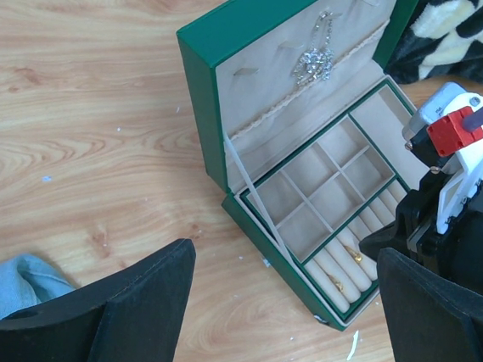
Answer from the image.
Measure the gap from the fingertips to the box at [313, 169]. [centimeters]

~23.7 cm

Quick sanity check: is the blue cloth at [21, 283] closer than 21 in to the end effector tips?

Yep

